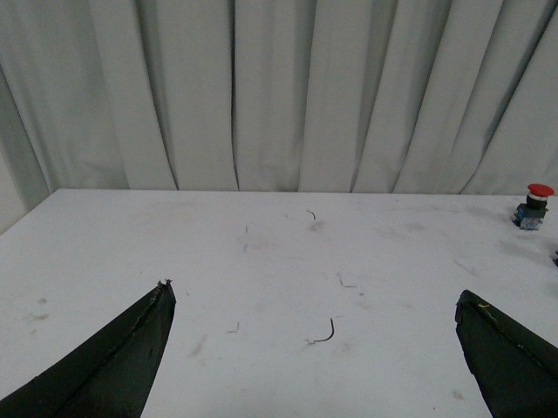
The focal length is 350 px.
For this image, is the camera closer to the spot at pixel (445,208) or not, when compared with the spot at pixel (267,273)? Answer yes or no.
No.

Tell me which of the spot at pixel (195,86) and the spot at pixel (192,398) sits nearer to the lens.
spot at pixel (192,398)

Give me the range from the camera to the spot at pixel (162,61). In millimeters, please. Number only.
545

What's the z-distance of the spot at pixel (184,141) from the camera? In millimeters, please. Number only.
625

